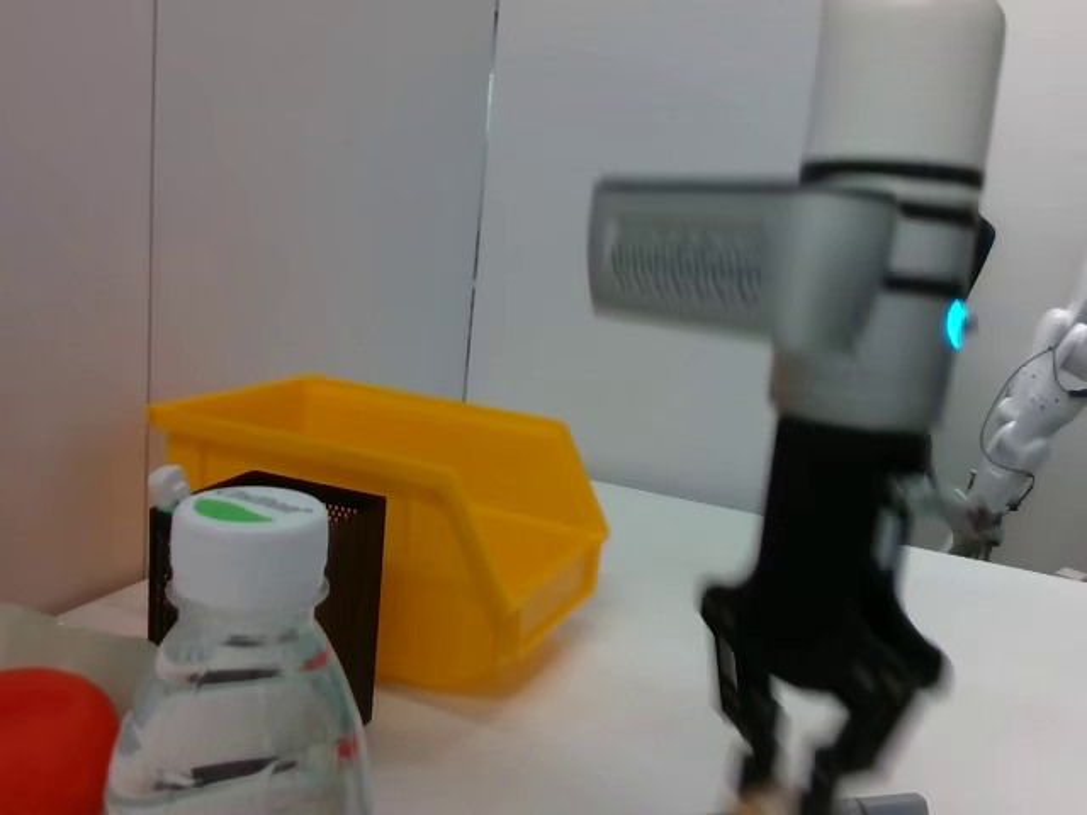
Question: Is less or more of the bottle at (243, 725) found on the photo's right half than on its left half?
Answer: less

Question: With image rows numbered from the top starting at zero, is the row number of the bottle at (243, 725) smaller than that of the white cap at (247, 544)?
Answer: no

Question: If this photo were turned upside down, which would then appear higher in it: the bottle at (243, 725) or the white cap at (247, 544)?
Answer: the bottle

